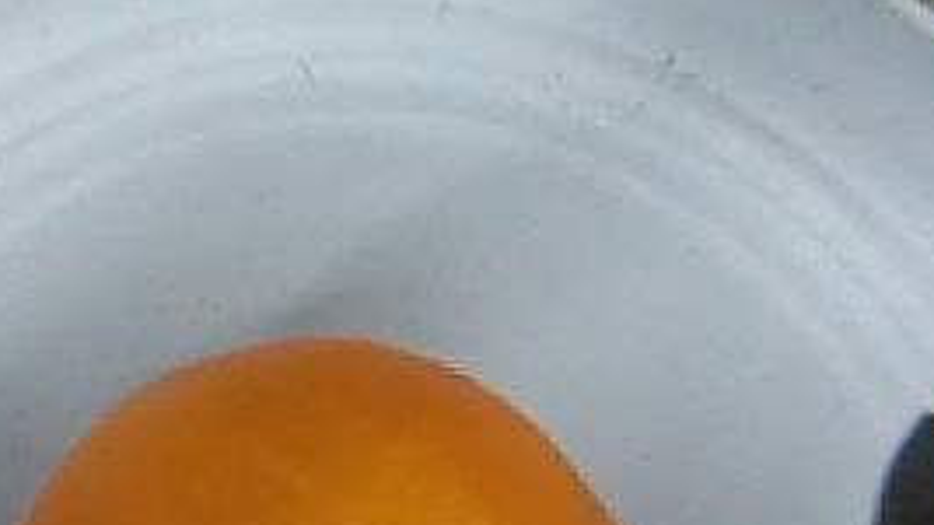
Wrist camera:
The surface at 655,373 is 0 inches above the countertop.
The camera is 9 inches above the countertop.
